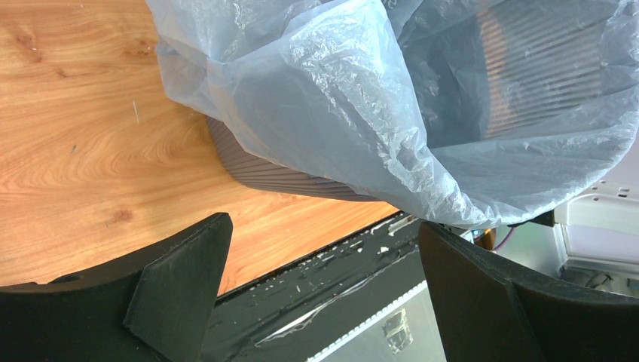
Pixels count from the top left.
How far should I advance the hand so its fingertips are level with the trash bag at (498, 115)? (in centimetres)
Answer: about 13.4 centimeters
For the trash bag at (498, 115), what's the left/right correction for the gripper? (in centimetres)
Answer: 14.0 centimeters to the right
